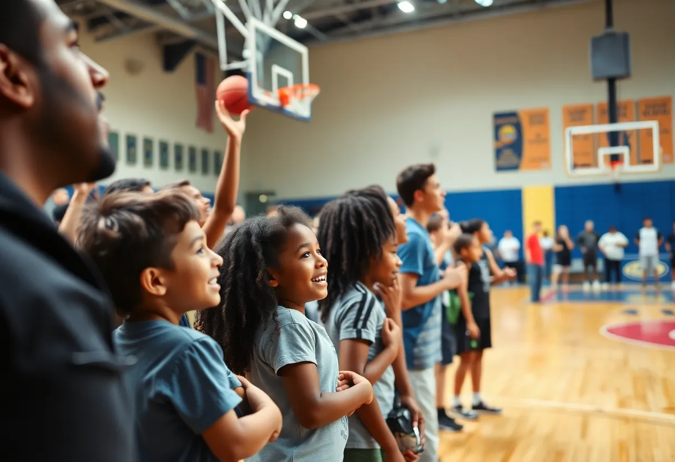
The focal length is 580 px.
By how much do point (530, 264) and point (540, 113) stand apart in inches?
219

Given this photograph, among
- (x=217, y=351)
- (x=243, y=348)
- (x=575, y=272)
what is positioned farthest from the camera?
(x=575, y=272)

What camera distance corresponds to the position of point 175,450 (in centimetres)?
108

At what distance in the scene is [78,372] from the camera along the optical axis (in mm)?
543

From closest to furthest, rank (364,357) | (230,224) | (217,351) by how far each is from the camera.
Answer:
1. (217,351)
2. (364,357)
3. (230,224)

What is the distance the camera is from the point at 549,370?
5625 mm

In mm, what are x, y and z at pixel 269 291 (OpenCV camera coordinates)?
(-193, 171, 1656)

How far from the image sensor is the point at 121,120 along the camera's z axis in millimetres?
13227

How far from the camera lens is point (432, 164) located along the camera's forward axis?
3555 millimetres

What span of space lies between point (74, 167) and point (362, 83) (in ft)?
53.5

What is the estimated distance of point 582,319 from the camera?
8.68 m

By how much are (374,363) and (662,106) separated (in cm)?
1416

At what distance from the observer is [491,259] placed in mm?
4840

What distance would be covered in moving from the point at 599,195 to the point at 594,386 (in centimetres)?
1029

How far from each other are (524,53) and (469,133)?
2.37m

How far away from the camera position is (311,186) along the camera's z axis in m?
17.1

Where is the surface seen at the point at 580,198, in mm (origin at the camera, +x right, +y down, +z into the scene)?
(5977, -797, 14312)

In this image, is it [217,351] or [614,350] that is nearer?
[217,351]

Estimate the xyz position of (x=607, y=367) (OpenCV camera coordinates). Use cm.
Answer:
(261, 132, 562)

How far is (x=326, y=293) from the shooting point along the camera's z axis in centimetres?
180

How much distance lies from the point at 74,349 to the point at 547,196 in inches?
594

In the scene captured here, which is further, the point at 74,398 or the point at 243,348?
the point at 243,348

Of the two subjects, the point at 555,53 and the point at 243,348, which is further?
the point at 555,53
